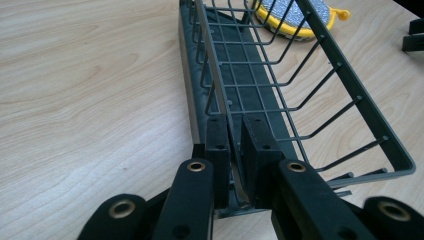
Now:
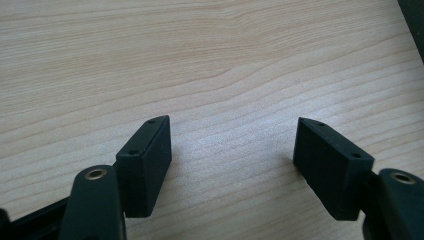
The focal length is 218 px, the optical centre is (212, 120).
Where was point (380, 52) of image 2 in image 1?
[187, 125]
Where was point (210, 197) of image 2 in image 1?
out of view
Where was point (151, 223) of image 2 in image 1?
out of view
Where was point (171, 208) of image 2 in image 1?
out of view
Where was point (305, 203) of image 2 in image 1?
out of view
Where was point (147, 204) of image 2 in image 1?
on the gripper
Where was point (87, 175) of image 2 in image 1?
on the gripper
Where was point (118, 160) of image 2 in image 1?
on the gripper
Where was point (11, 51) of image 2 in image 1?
out of view
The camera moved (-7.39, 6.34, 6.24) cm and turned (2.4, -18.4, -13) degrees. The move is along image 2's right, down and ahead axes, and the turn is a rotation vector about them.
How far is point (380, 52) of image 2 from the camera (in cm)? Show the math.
Match in image 1: (187, 125)
Lens distortion: small
Corrected for the turn = (187, 125) rotated by (-2.4, 18.4, 13) degrees = (256, 136)
Shift in x = 256 - 380 = -124 px
Pixels from centre = 256 - 212 = 44 px
Depth = (focal length * move right - pixels from centre * move ahead) / shift = (218 * (-7.39) - 44 * 6.24) / (-124) = (-1611.02 - 274.56) / (-124) = -1885.58 / (-124) = 15.2 cm
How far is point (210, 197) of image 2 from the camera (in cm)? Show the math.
Match in image 1: out of view, so can't triangulate
Depth by eye ≈ 10.1 cm
